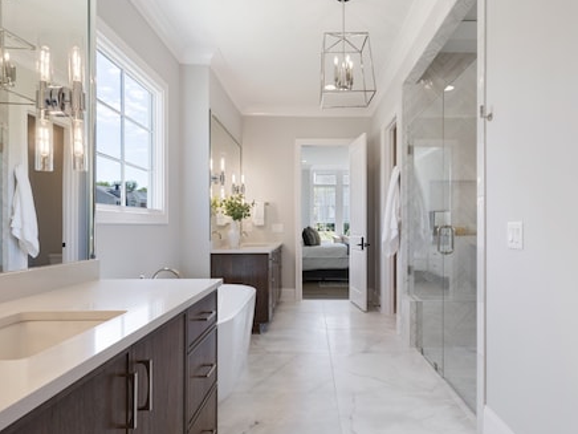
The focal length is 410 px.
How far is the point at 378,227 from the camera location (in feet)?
17.7

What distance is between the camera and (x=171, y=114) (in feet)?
12.2

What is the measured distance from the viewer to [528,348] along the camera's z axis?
1.61 meters

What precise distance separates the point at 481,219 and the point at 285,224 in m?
3.91

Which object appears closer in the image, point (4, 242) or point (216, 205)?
point (4, 242)

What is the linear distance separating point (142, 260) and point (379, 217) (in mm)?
3145

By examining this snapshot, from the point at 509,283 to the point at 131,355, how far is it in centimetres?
154

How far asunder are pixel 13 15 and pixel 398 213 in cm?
331

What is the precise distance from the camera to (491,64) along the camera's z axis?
1952 millimetres

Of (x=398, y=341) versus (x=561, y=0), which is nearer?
(x=561, y=0)

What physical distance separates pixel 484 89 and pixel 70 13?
196 centimetres

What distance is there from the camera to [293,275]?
5.76 metres

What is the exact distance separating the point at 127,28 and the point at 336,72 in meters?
1.43

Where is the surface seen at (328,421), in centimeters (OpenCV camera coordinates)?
(22, 111, 225)

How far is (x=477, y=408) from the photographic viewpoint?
82.2 inches

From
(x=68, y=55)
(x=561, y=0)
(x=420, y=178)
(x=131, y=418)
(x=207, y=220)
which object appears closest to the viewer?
(x=131, y=418)

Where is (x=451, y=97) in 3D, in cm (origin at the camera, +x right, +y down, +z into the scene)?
(110, -80, 270)

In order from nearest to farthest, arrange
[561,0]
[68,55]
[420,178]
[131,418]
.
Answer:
[131,418], [561,0], [68,55], [420,178]

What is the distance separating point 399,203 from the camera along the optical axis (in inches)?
157

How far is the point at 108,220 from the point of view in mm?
2588

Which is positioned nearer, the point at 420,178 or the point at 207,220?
the point at 420,178

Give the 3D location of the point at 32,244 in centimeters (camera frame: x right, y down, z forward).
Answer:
(-95, 10, 160)

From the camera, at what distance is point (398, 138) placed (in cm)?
396
